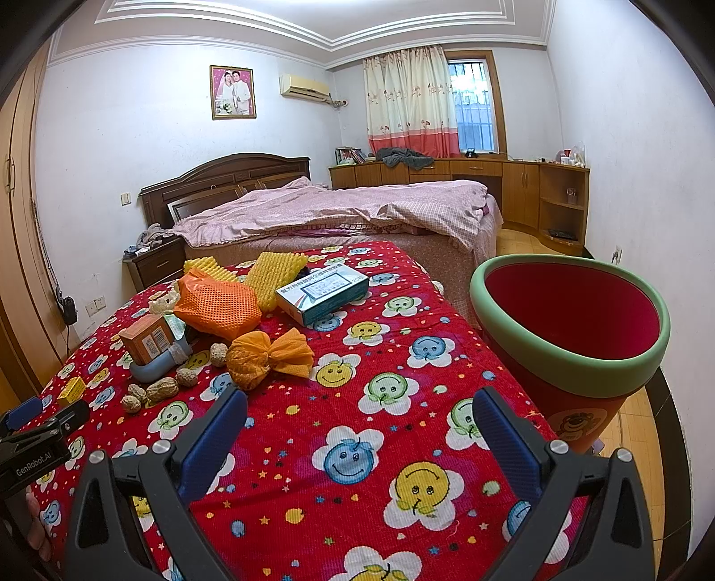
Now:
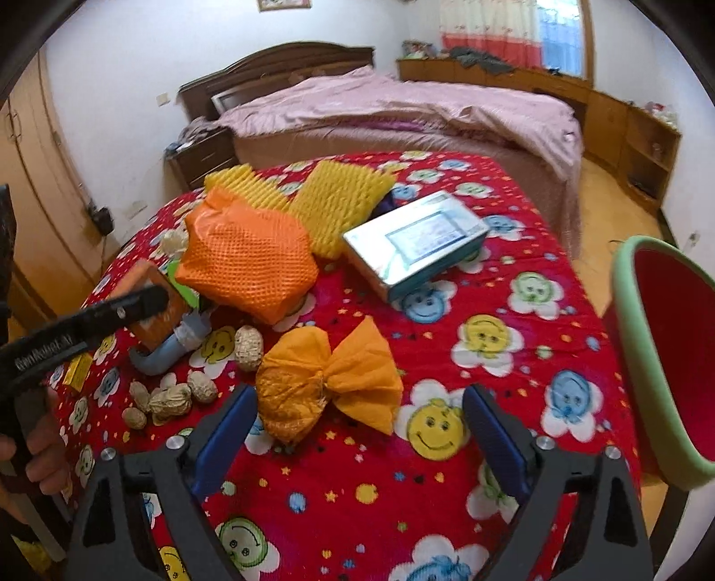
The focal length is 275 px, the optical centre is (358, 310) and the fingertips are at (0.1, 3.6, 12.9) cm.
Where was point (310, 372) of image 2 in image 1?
[260, 350]
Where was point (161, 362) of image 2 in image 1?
[155, 369]
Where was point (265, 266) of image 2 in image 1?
[229, 308]
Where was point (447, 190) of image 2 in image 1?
[350, 267]
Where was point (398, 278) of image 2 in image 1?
[308, 307]
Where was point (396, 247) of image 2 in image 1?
[307, 293]
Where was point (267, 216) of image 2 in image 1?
[229, 284]
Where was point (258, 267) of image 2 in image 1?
[225, 308]
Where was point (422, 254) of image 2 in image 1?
[322, 294]
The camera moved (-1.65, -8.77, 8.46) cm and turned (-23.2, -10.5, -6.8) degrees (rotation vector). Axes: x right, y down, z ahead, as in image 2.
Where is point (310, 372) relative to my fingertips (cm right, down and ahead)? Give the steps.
Same point in image 1: (260, 350)
Lens distortion: small
Corrected for the turn = (260, 350) rotated by (23.2, 10.5, 6.8) degrees = (315, 228)
Shift in y = 228 − 372 = -144 px
Pixels from centre = 228 − 310 = -82 px
Depth = (focal length × move down − pixels from centre × move ahead) / shift = (275 × (-8.77) − (-82) × 8.46) / (-144) = (-2411.75 − (-693.72)) / (-144) = -1718.03 / (-144) = 11.9 cm
Right of the camera = (x − centre x) × depth / focal length = (310 − 358) × 11.9 / 275 = -2.1 cm
Down from the camera = (y − centre y) × depth / focal length = (372 − 310) × 11.9 / 275 = 2.7 cm
Offset = (right, down, depth) − fingertips = (-2.1, 2.7, 11.9) − (0.1, 3.6, 12.9) = (-2.2, -0.9, -1.0) cm
Between the fingers? maybe
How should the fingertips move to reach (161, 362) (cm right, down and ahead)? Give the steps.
Same point in image 1: (155, 369)
Lens distortion: significant, but it mostly cancels in the depth
Corrected for the turn = (155, 369) rotated by (23.2, 10.5, 6.8) degrees = (224, 236)
Shift in y = 236 − 362 = -126 px
Pixels from centre = 236 − 310 = -74 px
Depth = (focal length × move down − pixels from centre × move ahead) / shift = (275 × (-8.77) − (-74) × 8.46) / (-126) = (-2411.75 − (-626.04)) / (-126) = -1785.71 / (-126) = 14.2 cm
Right of the camera ≈ -12.8 cm
Down from the camera ≈ 3.3 cm
Offset = (right, down, depth) − fingertips = (-12.8, 3.3, 14.2) − (0.1, 3.6, 12.9) = (-12.9, -0.3, 1.3) cm
Between the fingers? no
